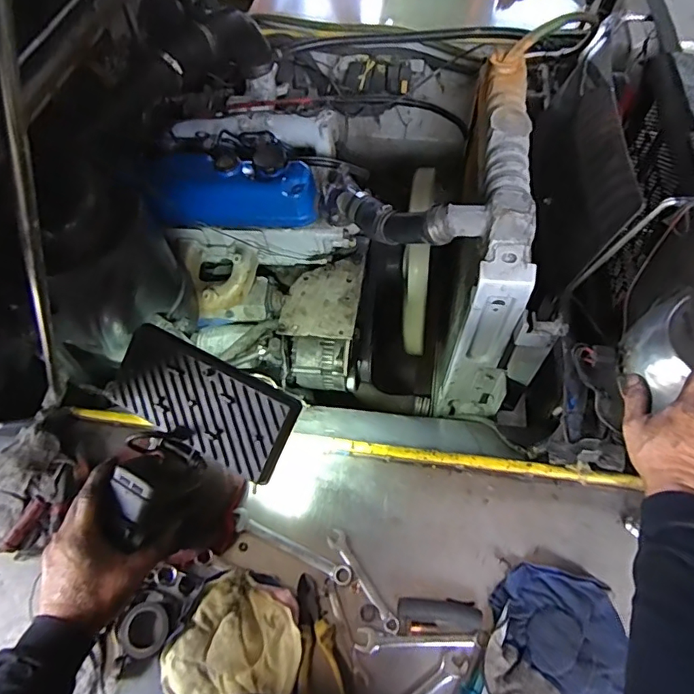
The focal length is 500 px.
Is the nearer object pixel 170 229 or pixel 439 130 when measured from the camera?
pixel 170 229

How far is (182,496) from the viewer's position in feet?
1.812

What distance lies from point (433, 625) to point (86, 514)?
38.7 centimetres

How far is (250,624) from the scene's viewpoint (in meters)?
0.561

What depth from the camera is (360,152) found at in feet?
4.286

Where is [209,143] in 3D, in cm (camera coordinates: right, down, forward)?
(-28.8, -42.7, 105.9)

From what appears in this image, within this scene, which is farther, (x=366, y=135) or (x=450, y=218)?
(x=366, y=135)

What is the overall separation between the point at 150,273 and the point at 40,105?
1.210 ft

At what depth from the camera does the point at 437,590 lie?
1.893 ft

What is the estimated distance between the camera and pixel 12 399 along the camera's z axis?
2.732 feet

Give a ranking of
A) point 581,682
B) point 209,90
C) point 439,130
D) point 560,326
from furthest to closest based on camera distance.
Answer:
point 439,130
point 209,90
point 560,326
point 581,682

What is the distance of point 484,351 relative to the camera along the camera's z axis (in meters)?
0.860

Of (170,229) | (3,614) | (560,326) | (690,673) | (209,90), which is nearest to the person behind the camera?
(690,673)

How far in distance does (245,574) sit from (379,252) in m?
0.708

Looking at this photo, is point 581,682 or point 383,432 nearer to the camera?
point 581,682

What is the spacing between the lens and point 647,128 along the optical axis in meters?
0.895

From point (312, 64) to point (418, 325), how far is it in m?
0.701

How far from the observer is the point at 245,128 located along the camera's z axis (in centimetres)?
106.1

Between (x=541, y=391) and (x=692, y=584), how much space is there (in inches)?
30.70

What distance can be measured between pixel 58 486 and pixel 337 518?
35.1 centimetres

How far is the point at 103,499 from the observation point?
1.696 feet

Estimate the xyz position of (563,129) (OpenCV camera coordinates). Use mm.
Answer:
(404, -406, 942)

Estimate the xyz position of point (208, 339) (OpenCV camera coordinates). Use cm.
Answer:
(-31.1, -1.6, 113.3)
